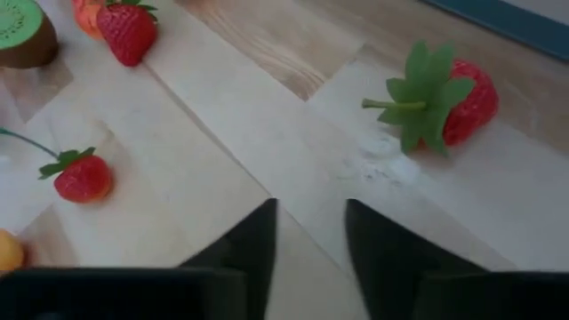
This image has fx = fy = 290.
Q: In the wrist camera's image, what's the vertical gap between the strawberry located at x=445, y=101 and the gripper's pointing direction? No need to be exact.
A: Shift 41mm up to line up.
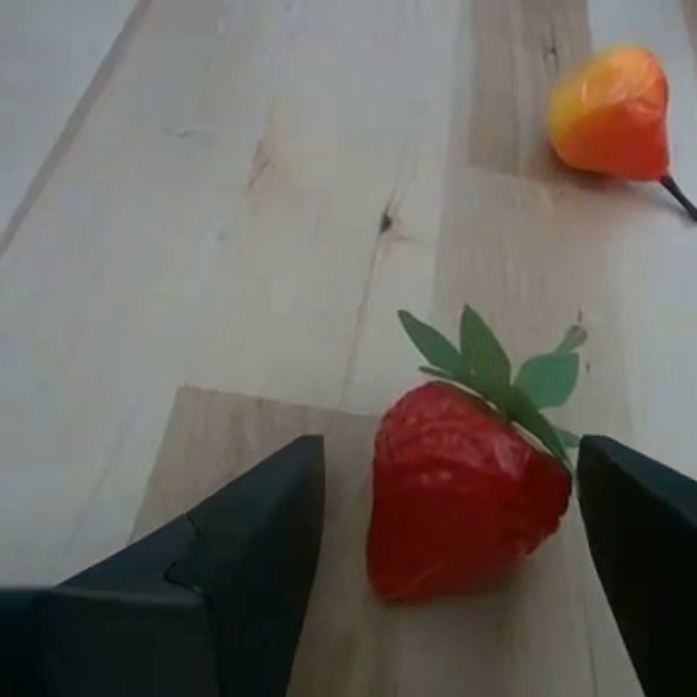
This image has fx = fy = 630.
Q: In the wrist camera's image, what's the vertical gap between the dark stem located at x=682, y=198 and the gripper's pointing direction? No need to be exact.
A: Shift 38mm up to line up.
